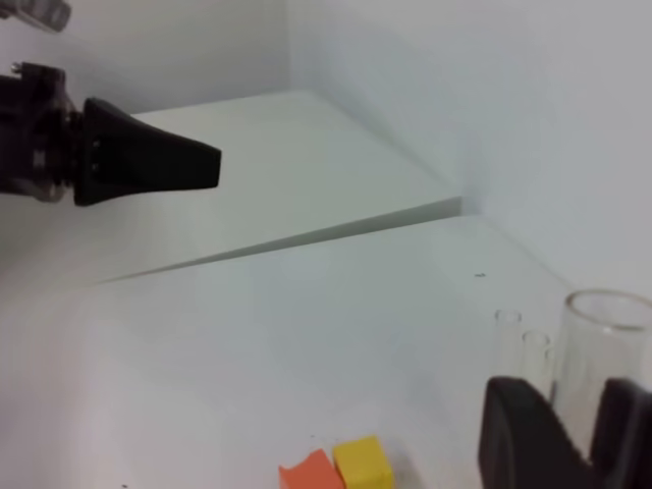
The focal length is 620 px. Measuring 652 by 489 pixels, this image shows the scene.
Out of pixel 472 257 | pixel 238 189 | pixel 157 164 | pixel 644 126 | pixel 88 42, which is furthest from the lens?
pixel 88 42

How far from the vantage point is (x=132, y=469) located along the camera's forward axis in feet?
1.62

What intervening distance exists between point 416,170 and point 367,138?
0.498 feet

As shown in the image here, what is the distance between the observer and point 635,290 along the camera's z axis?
578 mm

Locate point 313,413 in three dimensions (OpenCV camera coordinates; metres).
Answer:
(-0.001, 0.130, 0.534)

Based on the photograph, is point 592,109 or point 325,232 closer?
point 592,109

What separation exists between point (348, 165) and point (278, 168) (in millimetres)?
109

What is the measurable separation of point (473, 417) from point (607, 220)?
0.24 meters

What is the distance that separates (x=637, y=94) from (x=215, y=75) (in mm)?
1131

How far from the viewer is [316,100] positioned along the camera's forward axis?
3.993 feet

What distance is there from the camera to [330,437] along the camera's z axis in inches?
20.12

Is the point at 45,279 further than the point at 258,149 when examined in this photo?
No

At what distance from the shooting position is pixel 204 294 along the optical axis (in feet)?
2.26

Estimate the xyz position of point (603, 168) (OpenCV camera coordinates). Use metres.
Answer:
(0.272, -0.088, 0.588)

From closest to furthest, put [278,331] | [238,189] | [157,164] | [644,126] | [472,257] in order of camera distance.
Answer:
[157,164]
[644,126]
[278,331]
[472,257]
[238,189]

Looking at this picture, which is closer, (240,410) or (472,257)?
(240,410)

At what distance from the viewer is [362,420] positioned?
52.5 centimetres

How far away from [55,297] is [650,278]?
1.989 feet

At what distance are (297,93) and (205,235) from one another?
563 millimetres

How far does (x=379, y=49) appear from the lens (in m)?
1.01

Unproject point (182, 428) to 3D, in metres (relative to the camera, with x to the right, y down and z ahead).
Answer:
(-0.112, 0.140, 0.527)

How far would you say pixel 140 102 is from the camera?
1473 millimetres

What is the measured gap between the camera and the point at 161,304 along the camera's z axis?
0.68 meters
